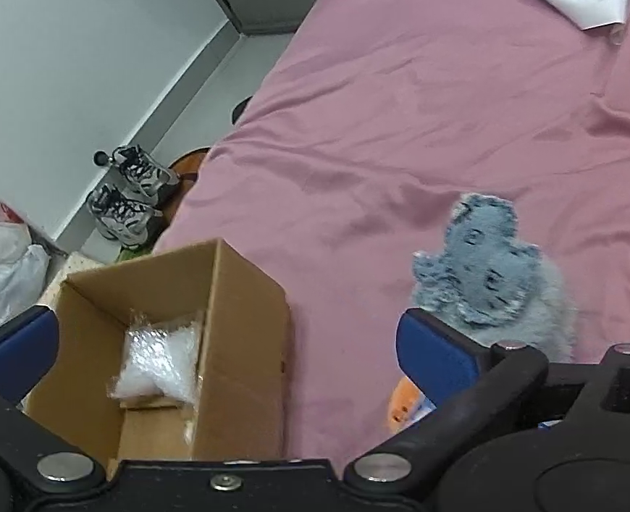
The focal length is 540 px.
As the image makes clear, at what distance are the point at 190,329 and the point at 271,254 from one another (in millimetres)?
86

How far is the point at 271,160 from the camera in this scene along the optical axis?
0.47m

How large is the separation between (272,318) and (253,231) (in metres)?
0.12

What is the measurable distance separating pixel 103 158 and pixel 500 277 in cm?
127.4

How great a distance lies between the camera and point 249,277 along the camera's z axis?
1.070ft

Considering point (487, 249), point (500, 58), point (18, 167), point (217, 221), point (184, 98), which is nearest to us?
point (487, 249)

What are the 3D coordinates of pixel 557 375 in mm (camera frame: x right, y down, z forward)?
(44, 22, 89)

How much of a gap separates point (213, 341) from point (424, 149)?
0.22m

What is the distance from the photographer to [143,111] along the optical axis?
55.73 inches

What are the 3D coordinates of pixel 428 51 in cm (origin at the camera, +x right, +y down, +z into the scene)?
(10.7, -18.0, 45.8)

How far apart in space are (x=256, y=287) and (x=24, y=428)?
0.27 metres

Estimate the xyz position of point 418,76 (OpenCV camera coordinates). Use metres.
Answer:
(0.095, -0.153, 0.450)

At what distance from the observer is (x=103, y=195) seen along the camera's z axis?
117.0cm

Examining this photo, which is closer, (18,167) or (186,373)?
(186,373)

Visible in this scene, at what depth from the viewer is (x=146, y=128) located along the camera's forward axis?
141.3cm

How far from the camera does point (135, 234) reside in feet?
3.82

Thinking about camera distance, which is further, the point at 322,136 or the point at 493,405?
the point at 322,136

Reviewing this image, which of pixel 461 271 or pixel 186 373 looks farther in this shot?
pixel 186 373

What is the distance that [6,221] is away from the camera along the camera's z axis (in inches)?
47.52

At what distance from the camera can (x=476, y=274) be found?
24.7cm

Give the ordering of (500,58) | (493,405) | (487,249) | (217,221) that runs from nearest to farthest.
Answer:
(493,405) → (487,249) → (500,58) → (217,221)

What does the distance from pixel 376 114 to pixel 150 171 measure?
905 mm

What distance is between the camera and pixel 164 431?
14.39 inches
